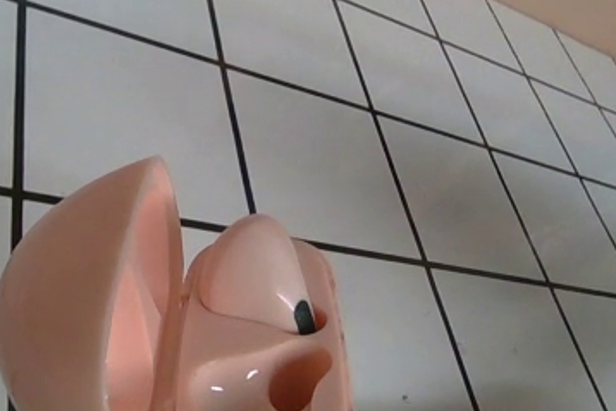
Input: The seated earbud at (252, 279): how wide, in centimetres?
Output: ~1.4 centimetres
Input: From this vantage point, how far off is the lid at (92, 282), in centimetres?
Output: ~7.3 centimetres
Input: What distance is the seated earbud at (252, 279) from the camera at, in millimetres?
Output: ~90 millimetres
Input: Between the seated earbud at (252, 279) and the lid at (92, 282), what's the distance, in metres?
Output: ~0.025 metres
